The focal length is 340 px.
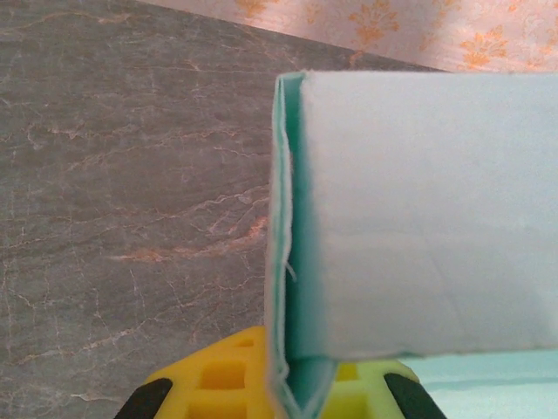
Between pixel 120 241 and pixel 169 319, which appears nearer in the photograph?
pixel 169 319

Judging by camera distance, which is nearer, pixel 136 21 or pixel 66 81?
pixel 66 81

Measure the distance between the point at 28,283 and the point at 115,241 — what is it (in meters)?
0.053

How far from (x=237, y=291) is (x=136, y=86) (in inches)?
8.36

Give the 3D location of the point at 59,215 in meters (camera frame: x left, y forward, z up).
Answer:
(0.145, 0.229, -0.003)

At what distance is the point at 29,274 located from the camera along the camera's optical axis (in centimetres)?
20.4

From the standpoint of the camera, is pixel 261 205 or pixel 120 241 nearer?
pixel 120 241

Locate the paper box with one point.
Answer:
(418,227)

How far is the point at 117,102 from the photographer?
0.296m

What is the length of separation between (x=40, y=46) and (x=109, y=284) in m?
0.251

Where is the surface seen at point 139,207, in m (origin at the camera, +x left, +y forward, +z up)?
(0.096, 0.244, 0.002)

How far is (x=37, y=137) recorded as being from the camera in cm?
26.0

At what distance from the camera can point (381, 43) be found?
0.415m

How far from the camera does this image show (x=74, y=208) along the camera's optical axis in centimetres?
23.4

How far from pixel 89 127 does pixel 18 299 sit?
14.2cm

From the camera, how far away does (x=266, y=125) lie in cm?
31.6

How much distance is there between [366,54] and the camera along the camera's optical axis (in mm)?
421

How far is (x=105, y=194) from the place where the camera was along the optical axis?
0.244 metres
